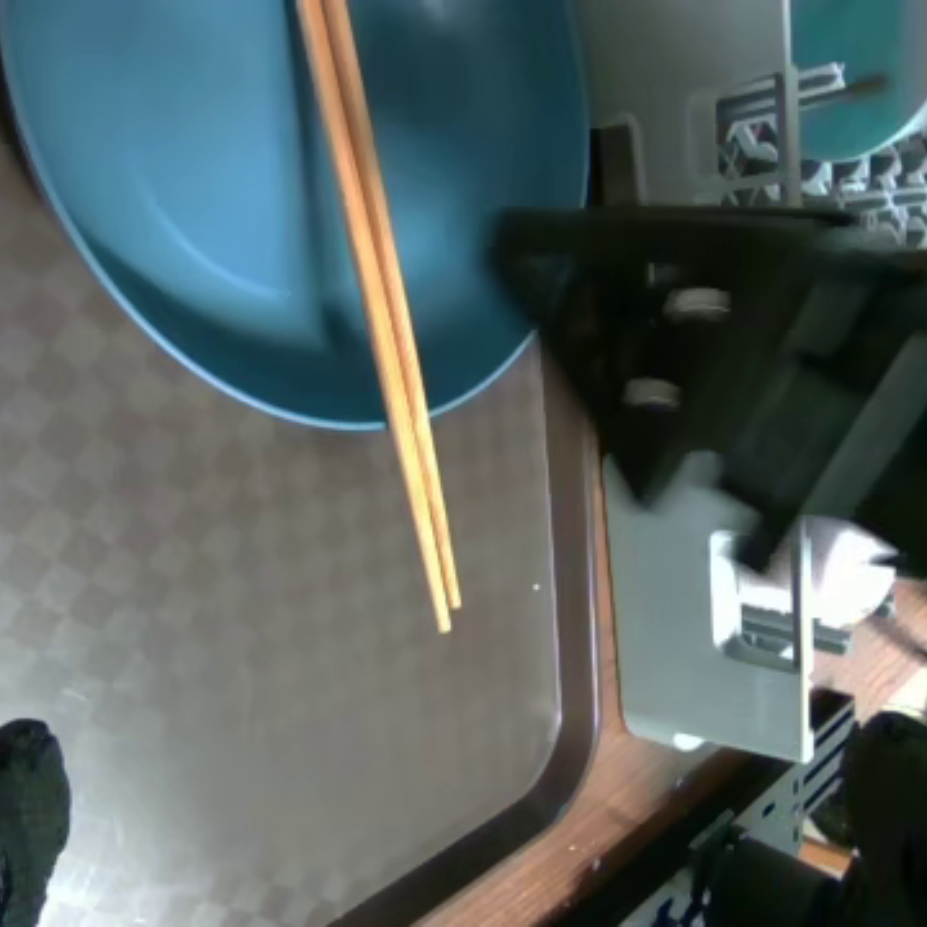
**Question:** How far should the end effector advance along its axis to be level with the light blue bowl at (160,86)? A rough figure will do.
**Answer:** Around 8 inches

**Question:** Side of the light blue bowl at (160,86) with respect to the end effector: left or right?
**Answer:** Left

